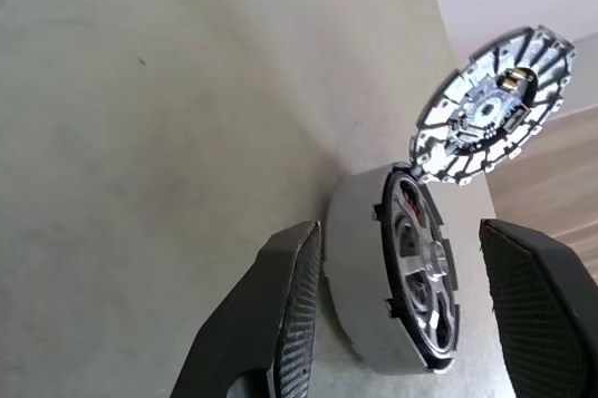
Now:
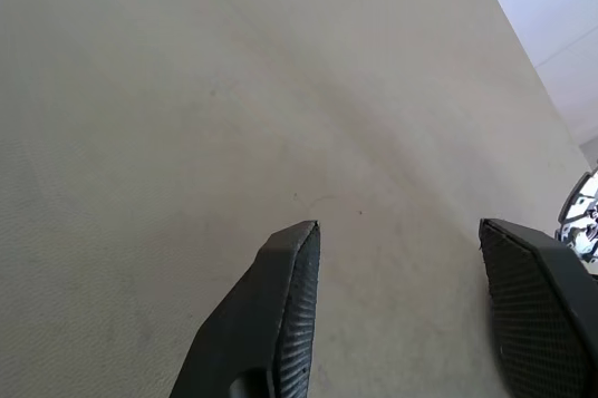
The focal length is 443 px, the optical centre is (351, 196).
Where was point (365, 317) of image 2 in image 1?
[154, 209]
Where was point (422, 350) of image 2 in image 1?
[234, 258]
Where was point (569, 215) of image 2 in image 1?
[429, 120]
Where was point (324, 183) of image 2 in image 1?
[120, 23]
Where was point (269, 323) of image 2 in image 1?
on the gripper
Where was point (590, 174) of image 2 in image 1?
[459, 72]
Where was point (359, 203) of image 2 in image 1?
[176, 65]
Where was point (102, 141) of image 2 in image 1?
out of view
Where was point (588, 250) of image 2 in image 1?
[443, 166]
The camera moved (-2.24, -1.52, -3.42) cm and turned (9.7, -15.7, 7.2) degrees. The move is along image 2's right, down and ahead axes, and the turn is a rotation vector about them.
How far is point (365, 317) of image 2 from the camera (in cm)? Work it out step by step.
Same point in image 1: (154, 209)
Lens distortion: small
Corrected for the turn = (154, 209) rotated by (-9.7, 15.7, -7.2) degrees = (291, 298)
Parallax in x = 291 - 365 = -74 px
Pixels from centre = 291 - 351 = -60 px
Depth = (focal length × move right - pixels from centre × move ahead) / parallax = (443 × (-2.24) - (-60) × (-3.42)) / (-74) = (-992.32 - 205.2) / (-74) = -1197.52 / (-74) = 16.2 cm
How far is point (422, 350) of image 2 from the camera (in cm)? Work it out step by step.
Same point in image 1: (234, 258)
Lens distortion: small
Corrected for the turn = (234, 258) rotated by (-9.7, 15.7, -7.2) degrees = (369, 341)
Parallax in x = 369 - 422 = -53 px
Pixels from centre = 369 - 351 = 18 px
Depth = (focal length × move right - pixels from centre × move ahead) / parallax = (443 × (-2.24) - 18 × (-3.42)) / (-53) = (-992.32 - (-61.56)) / (-53) = -930.76 / (-53) = 17.6 cm
